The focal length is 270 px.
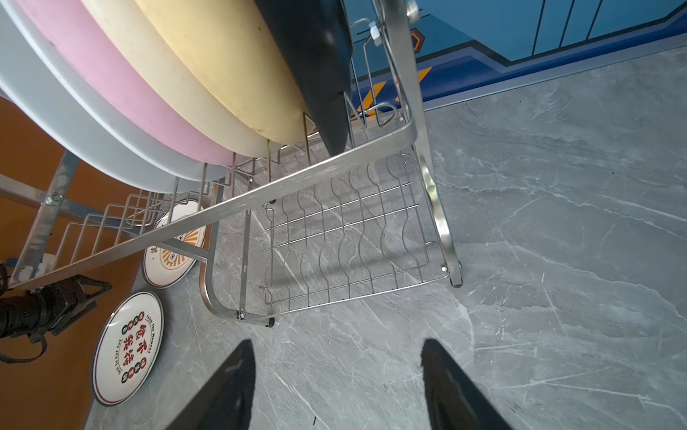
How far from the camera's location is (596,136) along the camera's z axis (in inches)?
14.99

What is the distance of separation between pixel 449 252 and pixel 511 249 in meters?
0.153

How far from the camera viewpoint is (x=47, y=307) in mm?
440

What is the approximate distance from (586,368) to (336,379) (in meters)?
0.296

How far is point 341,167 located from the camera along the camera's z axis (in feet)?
0.392

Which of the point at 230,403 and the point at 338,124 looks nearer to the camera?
the point at 230,403

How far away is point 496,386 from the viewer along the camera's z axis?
330 mm

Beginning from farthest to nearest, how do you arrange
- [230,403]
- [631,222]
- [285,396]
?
[285,396]
[631,222]
[230,403]

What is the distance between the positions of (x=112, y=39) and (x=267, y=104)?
59mm

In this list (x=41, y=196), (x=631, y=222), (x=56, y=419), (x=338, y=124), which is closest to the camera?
(x=338, y=124)

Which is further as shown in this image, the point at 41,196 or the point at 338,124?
the point at 41,196

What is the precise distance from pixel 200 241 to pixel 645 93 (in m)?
0.804

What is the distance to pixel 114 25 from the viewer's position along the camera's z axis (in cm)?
8.9

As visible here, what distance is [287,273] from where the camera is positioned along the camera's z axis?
495 mm

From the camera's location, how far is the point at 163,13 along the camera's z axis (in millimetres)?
86

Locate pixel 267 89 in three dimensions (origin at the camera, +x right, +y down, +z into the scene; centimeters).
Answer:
(-3.6, -5.5, 12.1)

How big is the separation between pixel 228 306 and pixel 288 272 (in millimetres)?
137

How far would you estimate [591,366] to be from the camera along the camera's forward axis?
0.306 metres

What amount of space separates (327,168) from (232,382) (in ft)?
0.261

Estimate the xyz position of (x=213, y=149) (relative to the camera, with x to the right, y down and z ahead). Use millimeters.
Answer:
(-74, -35, 149)

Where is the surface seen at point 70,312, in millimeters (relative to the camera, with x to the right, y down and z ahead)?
(-480, 160, 469)

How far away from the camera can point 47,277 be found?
0.592ft

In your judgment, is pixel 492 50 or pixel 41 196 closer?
pixel 41 196
